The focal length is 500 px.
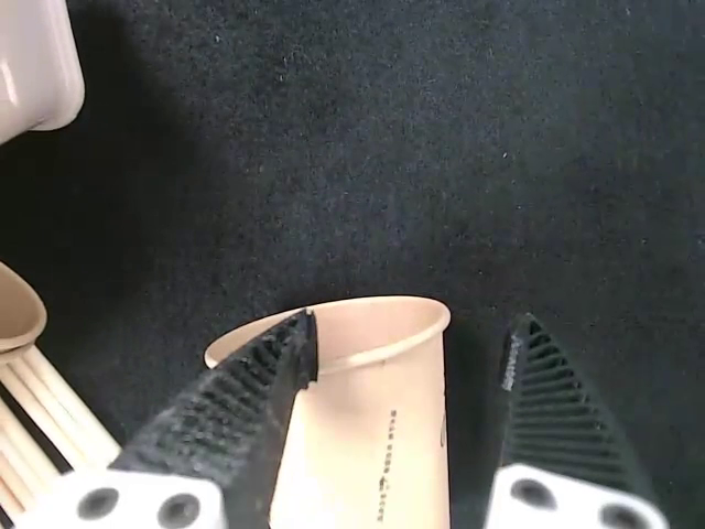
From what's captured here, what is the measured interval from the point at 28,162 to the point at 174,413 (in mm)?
151

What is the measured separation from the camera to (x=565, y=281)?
0.20 metres

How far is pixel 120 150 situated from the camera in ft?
0.64

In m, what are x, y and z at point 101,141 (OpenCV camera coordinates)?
(-0.095, -0.045, 0.196)

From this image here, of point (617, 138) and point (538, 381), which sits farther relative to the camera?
point (617, 138)

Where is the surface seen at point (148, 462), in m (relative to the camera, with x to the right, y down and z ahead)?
(-0.033, 0.034, 0.083)

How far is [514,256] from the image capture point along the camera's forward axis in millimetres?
197

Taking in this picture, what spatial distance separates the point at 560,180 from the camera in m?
0.20

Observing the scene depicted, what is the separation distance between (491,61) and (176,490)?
0.18 metres

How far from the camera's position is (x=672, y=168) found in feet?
0.65

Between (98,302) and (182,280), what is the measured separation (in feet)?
0.11

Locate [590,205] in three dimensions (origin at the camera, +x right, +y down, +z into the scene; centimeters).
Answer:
(9.6, -2.0, 19.7)

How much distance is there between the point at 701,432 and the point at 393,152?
0.16m

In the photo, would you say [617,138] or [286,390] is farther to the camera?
[617,138]

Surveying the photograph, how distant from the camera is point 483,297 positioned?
0.20m

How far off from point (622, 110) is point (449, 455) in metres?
0.15

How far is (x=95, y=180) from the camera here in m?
0.20

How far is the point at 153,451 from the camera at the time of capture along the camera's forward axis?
86mm

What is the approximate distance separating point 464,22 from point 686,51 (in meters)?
0.09

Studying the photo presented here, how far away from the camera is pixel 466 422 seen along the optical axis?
0.642 feet
